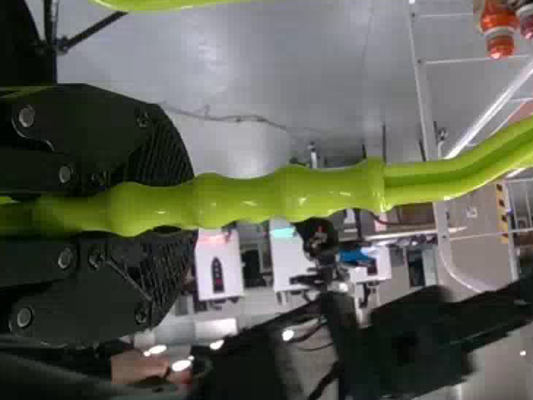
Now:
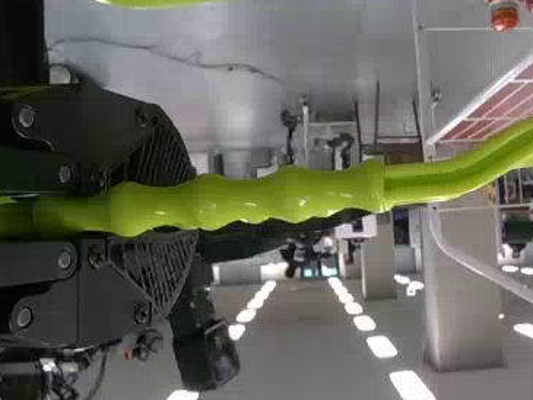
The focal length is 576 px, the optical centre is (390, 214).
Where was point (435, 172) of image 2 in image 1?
moved
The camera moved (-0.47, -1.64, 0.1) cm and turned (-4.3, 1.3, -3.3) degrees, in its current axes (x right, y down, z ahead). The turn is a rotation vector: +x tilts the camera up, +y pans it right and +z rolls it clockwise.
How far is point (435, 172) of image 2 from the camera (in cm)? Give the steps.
In image 1: it moved, so can't triangulate
Estimated depth ≈ 15.0 cm
